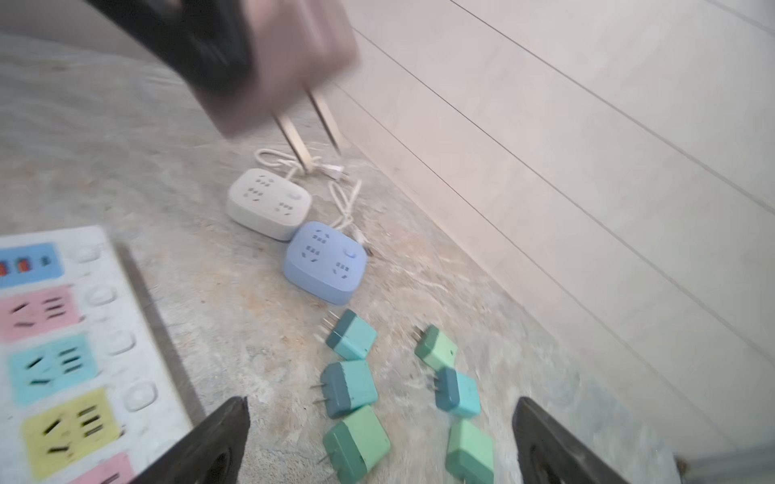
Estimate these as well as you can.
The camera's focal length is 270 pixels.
**Relative to the hand, does the blue socket cube seen at (325,261) fall on the left or right?**
left

**How far is it, along the gripper's heading, from the fingertips to the white power strip seen at (125,293)? Give it in centimeters. No need to be exact. Number only.**
12

**Along the tool's pointing axis, how far past the tip is the blue socket cube seen at (325,261)? Give it in centimeters. No need to be exact. Number only.**
24

**What lateral offset do the fingertips have to make up to be aligned with the white power strip seen at (125,293)? Give it in centimeters. No need to be exact.**
20 to the left

